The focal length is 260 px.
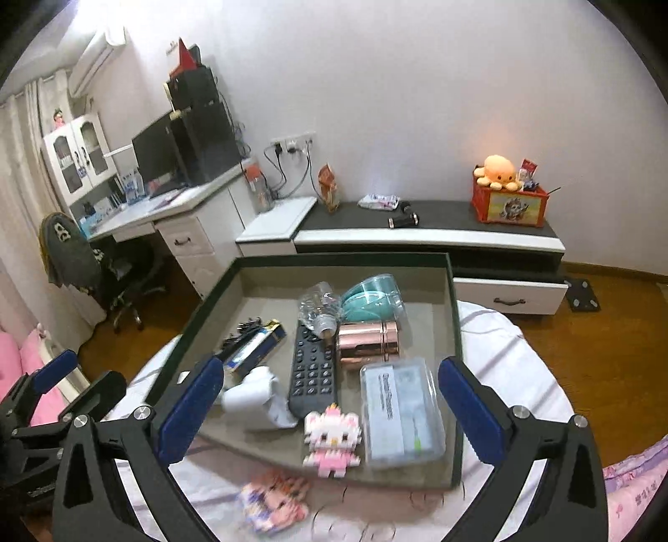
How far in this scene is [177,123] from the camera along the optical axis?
2.696 ft

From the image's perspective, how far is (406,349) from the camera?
0.248 metres

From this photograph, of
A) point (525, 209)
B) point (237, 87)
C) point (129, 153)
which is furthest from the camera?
point (129, 153)

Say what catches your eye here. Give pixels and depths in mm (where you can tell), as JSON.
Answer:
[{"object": "teal case", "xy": [372, 294], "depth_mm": 247}, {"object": "clear plastic box", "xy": [401, 411]}, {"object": "dark-rimmed tray", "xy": [456, 334], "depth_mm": 194}, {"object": "small printed pouch", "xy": [276, 503], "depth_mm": 142}, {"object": "low dark cabinet", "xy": [430, 234], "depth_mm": 924}, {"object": "clear glass bottle", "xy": [320, 309]}]

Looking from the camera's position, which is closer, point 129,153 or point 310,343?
point 310,343

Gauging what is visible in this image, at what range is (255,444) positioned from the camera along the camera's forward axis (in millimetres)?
199

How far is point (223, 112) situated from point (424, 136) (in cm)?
97.4

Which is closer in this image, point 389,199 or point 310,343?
point 310,343

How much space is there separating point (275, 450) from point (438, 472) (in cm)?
14.1

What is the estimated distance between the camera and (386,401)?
0.181 meters

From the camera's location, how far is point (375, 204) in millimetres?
1158

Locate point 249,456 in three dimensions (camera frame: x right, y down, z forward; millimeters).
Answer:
(-58, 124, 151)

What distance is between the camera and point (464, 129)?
0.864 metres

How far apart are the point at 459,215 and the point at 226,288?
3.344 feet

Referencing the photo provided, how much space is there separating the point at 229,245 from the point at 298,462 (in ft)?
3.600

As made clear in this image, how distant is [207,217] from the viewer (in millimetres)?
981

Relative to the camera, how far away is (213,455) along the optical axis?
0.195 meters

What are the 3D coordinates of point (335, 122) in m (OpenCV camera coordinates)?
(0.032, -0.755, 1.018)
